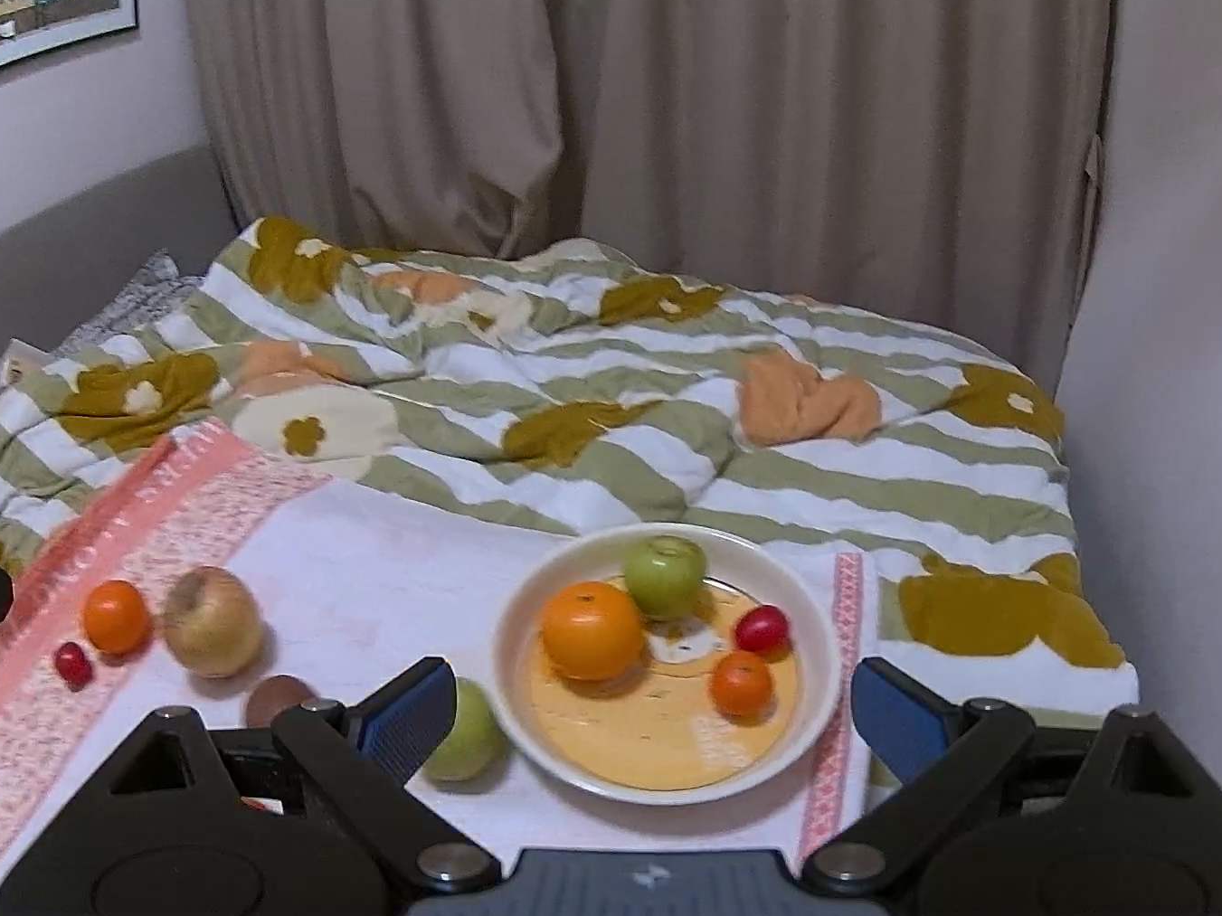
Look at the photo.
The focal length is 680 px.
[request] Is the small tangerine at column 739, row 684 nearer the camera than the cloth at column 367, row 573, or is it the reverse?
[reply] Should be the small tangerine.
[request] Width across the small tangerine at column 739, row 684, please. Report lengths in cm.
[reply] Roughly 4 centimetres.
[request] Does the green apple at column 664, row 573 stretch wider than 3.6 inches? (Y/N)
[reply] N
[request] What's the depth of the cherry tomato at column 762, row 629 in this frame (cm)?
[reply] Roughly 39 centimetres.
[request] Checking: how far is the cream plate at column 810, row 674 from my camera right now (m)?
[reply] Around 0.38 metres.
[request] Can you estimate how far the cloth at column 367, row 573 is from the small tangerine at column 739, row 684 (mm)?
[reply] It's about 275 millimetres.
